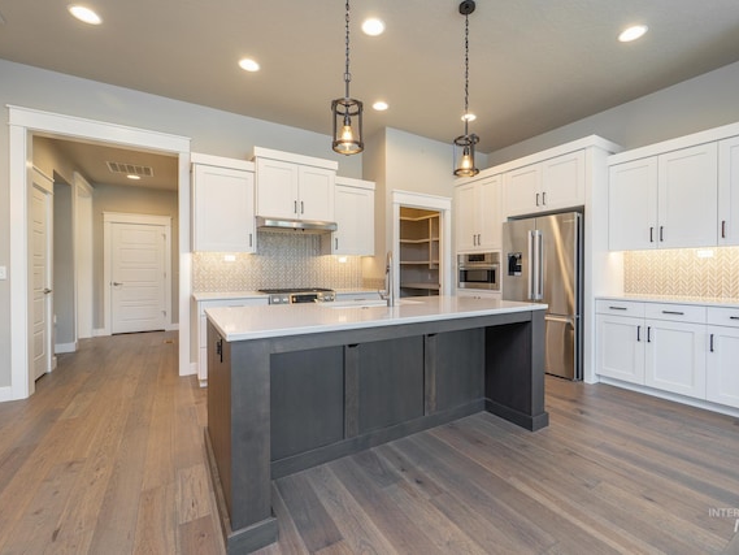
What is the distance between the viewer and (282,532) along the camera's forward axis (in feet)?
5.36

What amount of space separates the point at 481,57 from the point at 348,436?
3.28m

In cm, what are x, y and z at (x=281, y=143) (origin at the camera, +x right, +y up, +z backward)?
(-113, 174, -472)

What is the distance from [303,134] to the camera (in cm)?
484

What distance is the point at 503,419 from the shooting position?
2.75m

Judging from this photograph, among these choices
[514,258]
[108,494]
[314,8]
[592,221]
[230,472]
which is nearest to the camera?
[230,472]

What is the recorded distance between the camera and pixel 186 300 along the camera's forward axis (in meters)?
4.17

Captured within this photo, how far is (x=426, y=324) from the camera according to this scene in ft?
6.93

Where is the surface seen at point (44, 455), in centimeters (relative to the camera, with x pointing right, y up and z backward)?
(-205, -113, -237)

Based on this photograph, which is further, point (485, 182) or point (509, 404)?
point (485, 182)

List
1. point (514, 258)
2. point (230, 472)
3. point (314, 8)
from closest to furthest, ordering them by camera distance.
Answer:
point (230, 472) < point (314, 8) < point (514, 258)

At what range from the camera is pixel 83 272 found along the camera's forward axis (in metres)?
6.51

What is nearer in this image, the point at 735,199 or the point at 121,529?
the point at 121,529

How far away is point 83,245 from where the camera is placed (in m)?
6.54

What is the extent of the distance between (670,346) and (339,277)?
3755 millimetres

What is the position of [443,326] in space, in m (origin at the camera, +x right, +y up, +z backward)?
(0.46, -0.30, -2.17)

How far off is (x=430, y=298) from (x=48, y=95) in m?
4.11

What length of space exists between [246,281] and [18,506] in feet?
9.42

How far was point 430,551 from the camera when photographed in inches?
57.9

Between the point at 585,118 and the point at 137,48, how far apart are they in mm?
4810

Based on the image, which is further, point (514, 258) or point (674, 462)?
point (514, 258)

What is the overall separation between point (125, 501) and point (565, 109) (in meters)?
5.21

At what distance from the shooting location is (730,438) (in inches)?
92.6
